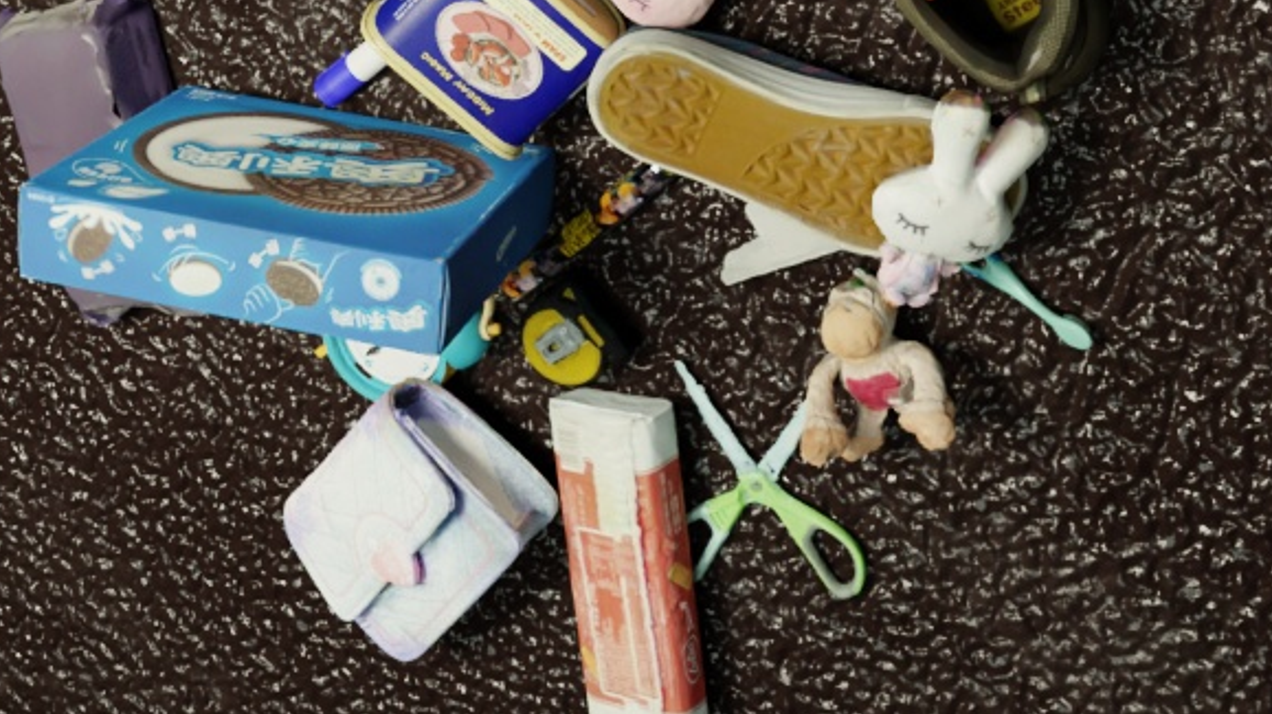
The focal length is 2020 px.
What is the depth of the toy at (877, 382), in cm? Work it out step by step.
Edge pixels: (857, 275), (857, 460)
Real span ≈ 10.0 cm
Span in the image = 460 − 275 = 185 px
Depth = focal length × real span / span in the image = 2020 × 10.0 / 185 = 109.2 cm
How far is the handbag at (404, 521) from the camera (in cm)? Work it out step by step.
Edge pixels: (493, 428), (329, 608)
Real span ≈ 14.7 cm
Span in the image = √((493 − 329)² + (608 − 428)²) = 244 px
Depth = focal length × real span / span in the image = 2020 × 14.7 / 244 = 121.7 cm
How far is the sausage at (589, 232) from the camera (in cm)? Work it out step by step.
Edge pixels: (493, 298), (661, 169)
Real span ≈ 12.1 cm
Span in the image = √((661 − 493)² + (298 − 169)²) = 212 px
Depth = focal length × real span / span in the image = 2020 × 12.1 / 212 = 115.3 cm
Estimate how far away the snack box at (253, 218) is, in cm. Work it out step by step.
Edge pixels: (33, 174), (519, 262)
Real span ≈ 27.0 cm
Span in the image = √((519 − 33)² + (262 − 174)²) = 494 px
Depth = focal length × real span / span in the image = 2020 × 27.0 / 494 = 110.4 cm
